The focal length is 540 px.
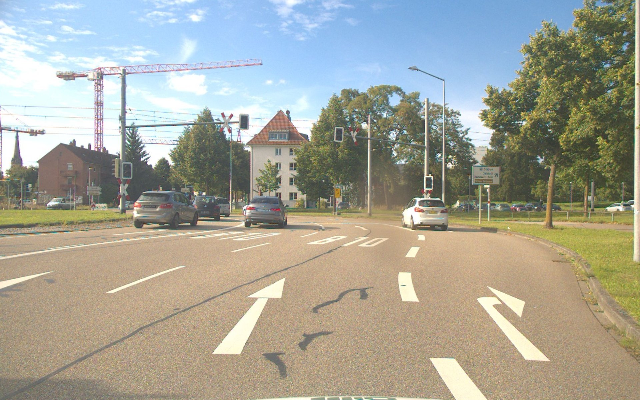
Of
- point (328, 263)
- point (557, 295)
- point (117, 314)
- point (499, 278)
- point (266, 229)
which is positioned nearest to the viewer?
point (117, 314)

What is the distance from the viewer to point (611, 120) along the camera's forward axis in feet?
53.3

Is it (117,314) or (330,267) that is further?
(330,267)

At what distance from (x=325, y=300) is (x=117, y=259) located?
259 inches

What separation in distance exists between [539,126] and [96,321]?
918 inches

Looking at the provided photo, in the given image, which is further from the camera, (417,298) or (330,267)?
(330,267)

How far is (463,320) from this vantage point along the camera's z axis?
22.7 ft

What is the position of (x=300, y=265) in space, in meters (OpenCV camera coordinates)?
(-0.55, 1.45, 12.02)

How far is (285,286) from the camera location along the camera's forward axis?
358 inches

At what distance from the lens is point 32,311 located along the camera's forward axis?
274 inches

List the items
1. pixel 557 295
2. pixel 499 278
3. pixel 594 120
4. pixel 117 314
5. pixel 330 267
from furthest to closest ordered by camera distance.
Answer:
1. pixel 594 120
2. pixel 330 267
3. pixel 499 278
4. pixel 557 295
5. pixel 117 314

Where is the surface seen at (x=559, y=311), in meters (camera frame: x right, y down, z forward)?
(3.31, 1.55, 7.60)

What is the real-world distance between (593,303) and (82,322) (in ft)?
23.7

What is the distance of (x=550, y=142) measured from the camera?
26.9 metres

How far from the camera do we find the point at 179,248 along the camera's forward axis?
49.5 feet

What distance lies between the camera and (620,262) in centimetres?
1210

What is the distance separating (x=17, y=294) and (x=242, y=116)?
2788 centimetres

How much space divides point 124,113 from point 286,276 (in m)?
26.5

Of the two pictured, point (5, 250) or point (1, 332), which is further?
point (5, 250)

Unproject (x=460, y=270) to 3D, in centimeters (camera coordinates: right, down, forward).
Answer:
(290, 150, 1154)

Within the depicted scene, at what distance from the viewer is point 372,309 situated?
744 cm

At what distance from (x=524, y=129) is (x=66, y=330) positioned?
76.8 ft

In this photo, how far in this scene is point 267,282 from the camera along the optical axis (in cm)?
960
